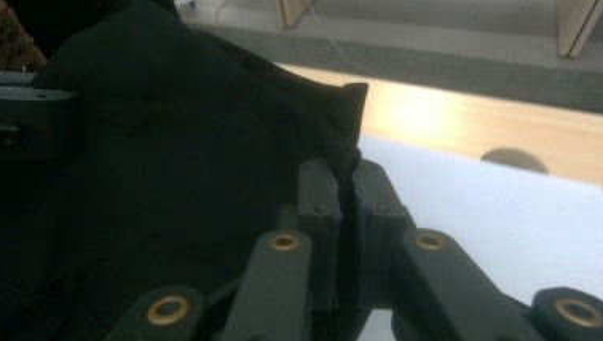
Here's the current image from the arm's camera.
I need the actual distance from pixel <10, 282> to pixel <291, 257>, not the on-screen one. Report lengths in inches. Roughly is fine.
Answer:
4 in
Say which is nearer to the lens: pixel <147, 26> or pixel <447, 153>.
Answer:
Pixel <147, 26>
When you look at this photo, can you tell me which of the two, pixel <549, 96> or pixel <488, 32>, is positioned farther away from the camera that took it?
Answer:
Pixel <488, 32>
